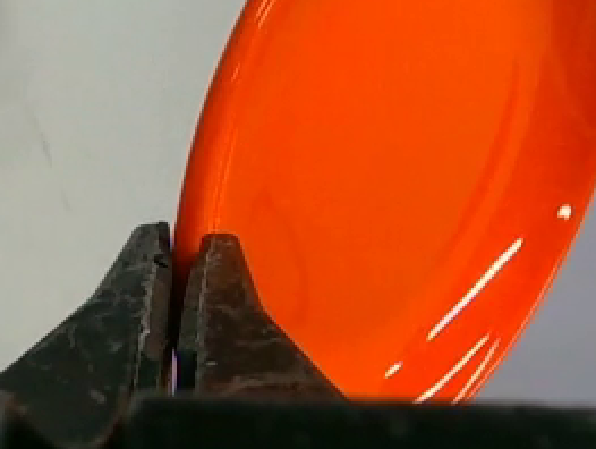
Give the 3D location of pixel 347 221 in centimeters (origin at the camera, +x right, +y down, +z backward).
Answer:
(1.1, -0.1, -20.1)

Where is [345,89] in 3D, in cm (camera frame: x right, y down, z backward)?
(1.0, -2.8, -18.3)

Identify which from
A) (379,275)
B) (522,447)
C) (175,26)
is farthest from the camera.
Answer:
(175,26)

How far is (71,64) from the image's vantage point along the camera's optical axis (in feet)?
1.798

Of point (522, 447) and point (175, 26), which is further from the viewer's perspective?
point (175, 26)

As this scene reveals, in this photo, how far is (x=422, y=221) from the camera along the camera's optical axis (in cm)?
22.5

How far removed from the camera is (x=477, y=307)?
24.7cm

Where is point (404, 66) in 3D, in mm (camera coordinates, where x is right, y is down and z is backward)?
(23, -35, -196)

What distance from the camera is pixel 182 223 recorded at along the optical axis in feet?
0.455

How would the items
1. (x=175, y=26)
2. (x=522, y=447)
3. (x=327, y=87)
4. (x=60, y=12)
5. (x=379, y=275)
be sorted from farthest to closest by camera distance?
(x=175, y=26) → (x=60, y=12) → (x=379, y=275) → (x=327, y=87) → (x=522, y=447)

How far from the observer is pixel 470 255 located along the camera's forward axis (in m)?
0.246

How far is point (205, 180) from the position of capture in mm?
140

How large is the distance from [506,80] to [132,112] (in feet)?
1.284

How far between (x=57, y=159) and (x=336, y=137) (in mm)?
371

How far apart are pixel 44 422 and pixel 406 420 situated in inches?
1.77

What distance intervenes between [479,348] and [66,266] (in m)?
0.324

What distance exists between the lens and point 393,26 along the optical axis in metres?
0.187

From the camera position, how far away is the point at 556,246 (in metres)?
0.252

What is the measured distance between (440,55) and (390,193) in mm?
34

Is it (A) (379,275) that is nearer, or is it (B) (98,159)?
(A) (379,275)

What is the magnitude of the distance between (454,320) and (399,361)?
2.1cm

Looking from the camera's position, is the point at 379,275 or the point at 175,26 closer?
the point at 379,275

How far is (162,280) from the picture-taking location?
0.118 metres
